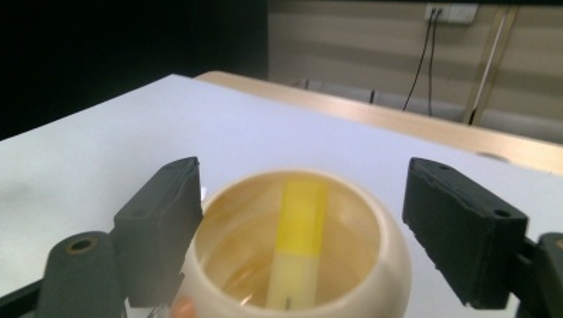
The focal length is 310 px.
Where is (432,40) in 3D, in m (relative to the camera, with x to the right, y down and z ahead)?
(0.627, -0.492, 1.290)

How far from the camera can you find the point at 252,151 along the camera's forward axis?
0.36 metres

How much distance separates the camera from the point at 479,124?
1.36m

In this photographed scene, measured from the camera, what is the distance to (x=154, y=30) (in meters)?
1.08

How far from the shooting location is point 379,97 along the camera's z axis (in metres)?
1.59

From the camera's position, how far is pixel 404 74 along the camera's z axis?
1419 mm

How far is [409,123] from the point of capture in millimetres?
442

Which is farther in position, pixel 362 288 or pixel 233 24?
pixel 233 24

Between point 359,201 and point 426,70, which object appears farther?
point 426,70

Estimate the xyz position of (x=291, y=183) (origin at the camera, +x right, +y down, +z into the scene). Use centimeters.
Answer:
(0.5, 1.3, 16.8)

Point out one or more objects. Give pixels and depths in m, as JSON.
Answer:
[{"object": "pot", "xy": [394, 278], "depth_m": 0.113}]

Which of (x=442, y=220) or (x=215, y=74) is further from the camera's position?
(x=215, y=74)

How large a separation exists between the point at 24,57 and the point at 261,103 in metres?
0.78

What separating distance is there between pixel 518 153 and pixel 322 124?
231mm

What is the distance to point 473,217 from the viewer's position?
0.07 meters

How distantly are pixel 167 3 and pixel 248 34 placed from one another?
0.34 m

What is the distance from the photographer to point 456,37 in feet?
4.07

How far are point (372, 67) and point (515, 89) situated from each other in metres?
0.57
